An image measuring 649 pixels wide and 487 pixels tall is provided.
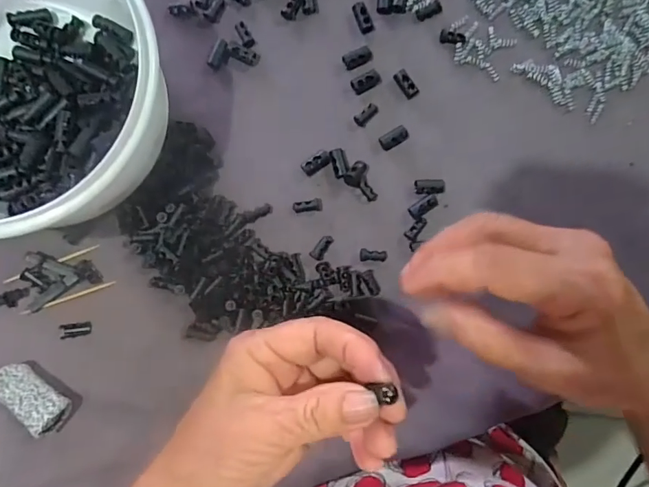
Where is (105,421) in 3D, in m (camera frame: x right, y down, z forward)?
(-0.138, 0.112, 0.290)

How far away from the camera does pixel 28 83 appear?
27.7 cm

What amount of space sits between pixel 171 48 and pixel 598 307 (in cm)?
28.3

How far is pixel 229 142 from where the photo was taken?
0.987 ft

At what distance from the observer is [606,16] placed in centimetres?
31.4

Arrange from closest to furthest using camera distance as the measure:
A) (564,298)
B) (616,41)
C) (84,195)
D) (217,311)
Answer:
1. (564,298)
2. (84,195)
3. (217,311)
4. (616,41)

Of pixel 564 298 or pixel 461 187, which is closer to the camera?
pixel 564 298

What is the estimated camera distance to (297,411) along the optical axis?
20.0 cm

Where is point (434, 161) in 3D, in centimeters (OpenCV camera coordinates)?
(7.3, -5.4, 30.5)

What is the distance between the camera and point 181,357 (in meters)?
0.29

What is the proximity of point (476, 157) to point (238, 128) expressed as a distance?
6.27 inches

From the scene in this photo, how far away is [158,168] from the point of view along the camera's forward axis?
28.9 cm

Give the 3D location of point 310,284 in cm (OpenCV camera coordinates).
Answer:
(-0.9, 2.6, 29.4)

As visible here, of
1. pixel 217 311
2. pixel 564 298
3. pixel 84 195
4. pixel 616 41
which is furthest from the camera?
pixel 616 41

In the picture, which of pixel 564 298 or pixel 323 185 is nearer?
pixel 564 298

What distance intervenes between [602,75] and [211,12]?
0.27 metres

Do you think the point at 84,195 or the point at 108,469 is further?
the point at 108,469

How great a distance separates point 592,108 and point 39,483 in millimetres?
435

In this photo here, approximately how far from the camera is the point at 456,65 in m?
0.31

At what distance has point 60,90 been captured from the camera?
27.3 cm

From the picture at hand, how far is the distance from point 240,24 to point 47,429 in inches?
11.05

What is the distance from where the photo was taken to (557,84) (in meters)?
0.31

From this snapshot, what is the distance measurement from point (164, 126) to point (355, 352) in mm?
184
